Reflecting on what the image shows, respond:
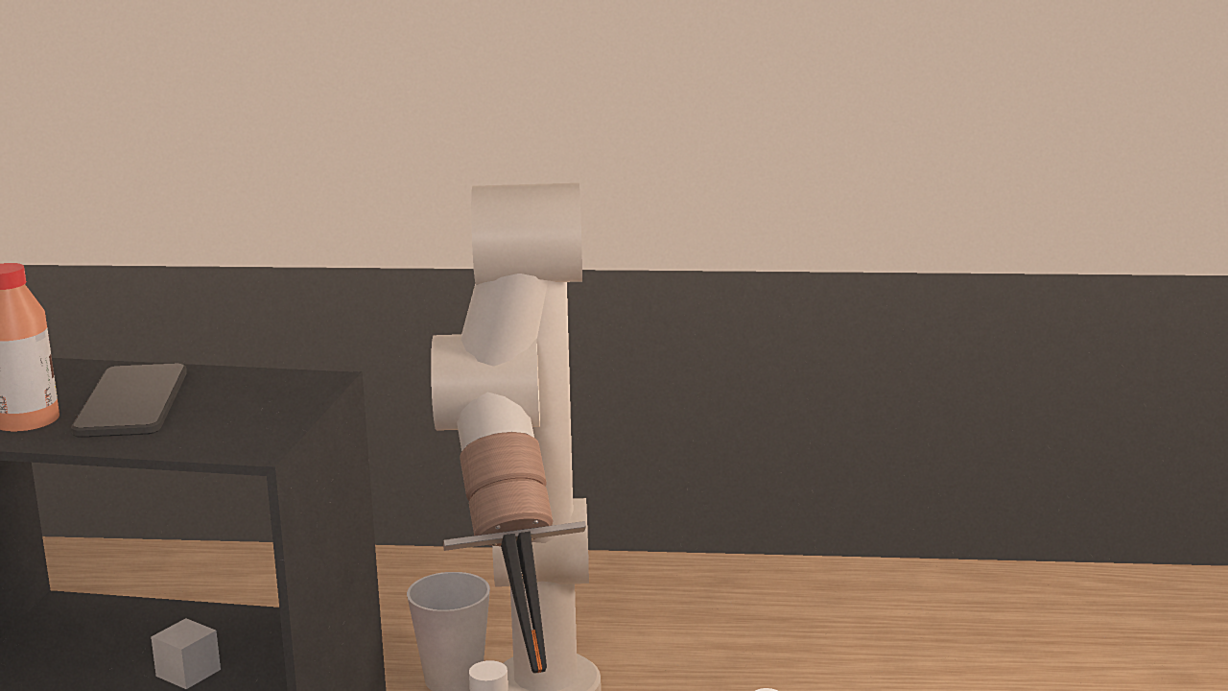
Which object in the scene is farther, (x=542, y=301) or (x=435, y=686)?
(x=435, y=686)

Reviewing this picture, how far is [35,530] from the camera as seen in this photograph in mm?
1525

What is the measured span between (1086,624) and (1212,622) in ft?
0.48

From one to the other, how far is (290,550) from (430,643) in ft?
1.83

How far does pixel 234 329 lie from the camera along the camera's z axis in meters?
5.47

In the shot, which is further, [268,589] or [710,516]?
[710,516]

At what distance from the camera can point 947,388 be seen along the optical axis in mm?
4849

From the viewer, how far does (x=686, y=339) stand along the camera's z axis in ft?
17.38

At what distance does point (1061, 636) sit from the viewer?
1917 millimetres

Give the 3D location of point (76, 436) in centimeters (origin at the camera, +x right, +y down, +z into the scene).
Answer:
(-42.2, 7.1, 129.4)

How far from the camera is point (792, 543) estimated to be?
3.92 m

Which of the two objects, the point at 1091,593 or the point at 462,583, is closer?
the point at 462,583

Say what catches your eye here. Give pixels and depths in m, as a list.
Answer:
- block (185, 653): 1.376 m

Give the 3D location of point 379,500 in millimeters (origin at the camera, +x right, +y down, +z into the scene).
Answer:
(-595, 393, 4188)

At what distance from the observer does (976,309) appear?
18.120 feet

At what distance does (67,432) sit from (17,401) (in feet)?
0.15

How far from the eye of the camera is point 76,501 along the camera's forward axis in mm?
4217

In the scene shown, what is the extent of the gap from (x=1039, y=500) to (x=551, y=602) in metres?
2.65
